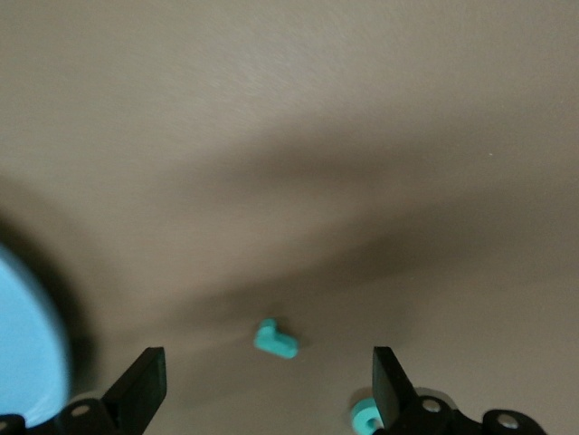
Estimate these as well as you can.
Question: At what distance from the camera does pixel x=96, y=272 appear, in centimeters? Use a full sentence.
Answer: In this image, the depth of pixel x=96, y=272 is roughly 20.4cm.

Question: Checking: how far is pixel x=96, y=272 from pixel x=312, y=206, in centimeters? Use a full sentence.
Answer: The 3D distance between pixel x=96, y=272 and pixel x=312, y=206 comes to 13.2cm.

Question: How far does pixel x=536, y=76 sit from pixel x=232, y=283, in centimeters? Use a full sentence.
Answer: Measured in 3D, the distance from pixel x=232, y=283 to pixel x=536, y=76 is 18.8cm.

